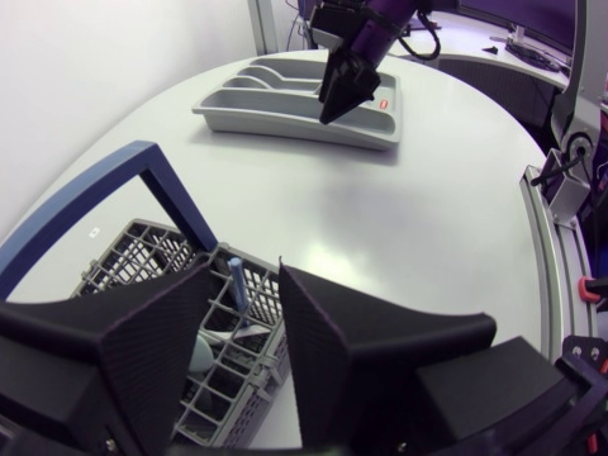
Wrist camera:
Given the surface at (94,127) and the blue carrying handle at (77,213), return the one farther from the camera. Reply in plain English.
Looks like the surface at (94,127).

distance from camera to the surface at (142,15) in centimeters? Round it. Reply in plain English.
It's about 53 centimeters away.

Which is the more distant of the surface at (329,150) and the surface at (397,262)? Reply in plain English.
The surface at (329,150), by depth.

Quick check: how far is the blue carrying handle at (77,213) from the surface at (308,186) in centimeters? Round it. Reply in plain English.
About 32 centimeters, straight-line.

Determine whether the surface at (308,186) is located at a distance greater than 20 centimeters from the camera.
yes

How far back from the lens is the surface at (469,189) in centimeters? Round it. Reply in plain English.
About 37 centimeters.

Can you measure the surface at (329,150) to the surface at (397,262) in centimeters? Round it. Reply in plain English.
~22 centimeters

